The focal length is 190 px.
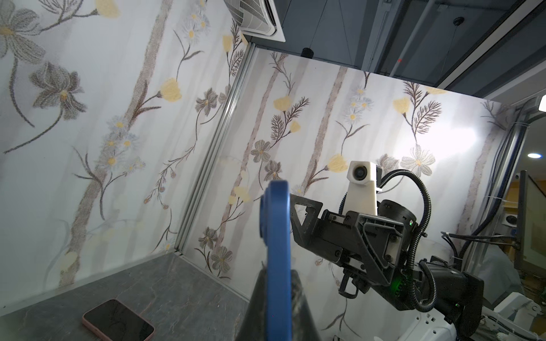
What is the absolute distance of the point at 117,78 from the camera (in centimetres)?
48.7

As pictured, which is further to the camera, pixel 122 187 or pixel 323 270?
pixel 323 270

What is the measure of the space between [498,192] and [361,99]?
0.521 metres

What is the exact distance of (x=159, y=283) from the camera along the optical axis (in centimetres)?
61.6

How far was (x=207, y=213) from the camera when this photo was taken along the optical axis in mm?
882

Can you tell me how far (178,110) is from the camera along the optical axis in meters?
0.680

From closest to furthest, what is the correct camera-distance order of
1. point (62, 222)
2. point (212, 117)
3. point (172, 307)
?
point (62, 222) < point (172, 307) < point (212, 117)

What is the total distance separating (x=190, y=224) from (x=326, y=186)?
640 millimetres

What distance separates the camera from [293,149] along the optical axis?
2.676ft

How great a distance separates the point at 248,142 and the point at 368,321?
2.616ft

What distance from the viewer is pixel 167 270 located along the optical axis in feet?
2.249

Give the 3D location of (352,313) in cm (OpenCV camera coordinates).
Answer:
(26.7, 49.7, 69.7)

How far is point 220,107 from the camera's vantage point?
0.875m

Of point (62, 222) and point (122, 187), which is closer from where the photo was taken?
point (62, 222)

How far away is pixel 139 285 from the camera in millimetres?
581

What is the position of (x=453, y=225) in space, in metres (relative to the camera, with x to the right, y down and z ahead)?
(0.596, 0.185, 0.654)

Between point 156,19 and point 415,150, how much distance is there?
0.919m

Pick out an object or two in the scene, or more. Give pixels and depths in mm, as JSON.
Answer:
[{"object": "pink phone", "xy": [118, 323], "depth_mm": 448}]
